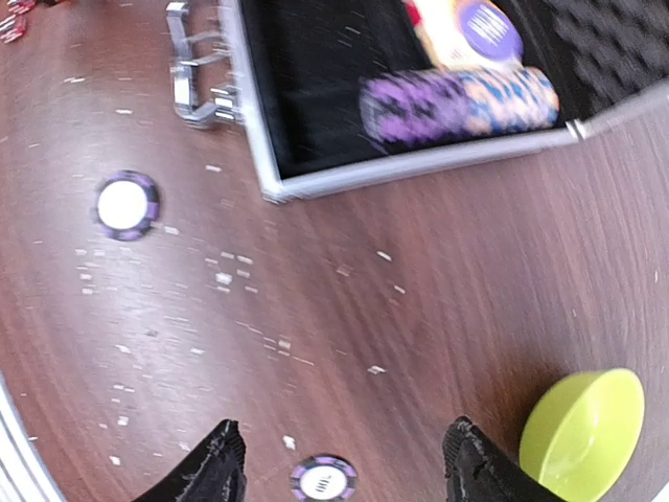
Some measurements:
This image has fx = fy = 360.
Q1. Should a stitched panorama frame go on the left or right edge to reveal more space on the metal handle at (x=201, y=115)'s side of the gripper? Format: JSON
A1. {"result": "left"}

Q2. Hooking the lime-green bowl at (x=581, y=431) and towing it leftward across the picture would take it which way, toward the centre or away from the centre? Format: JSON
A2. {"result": "toward the centre"}

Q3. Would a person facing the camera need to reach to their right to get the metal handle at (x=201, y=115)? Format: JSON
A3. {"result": "yes"}

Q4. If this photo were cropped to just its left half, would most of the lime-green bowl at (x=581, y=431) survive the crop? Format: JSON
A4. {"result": "no"}

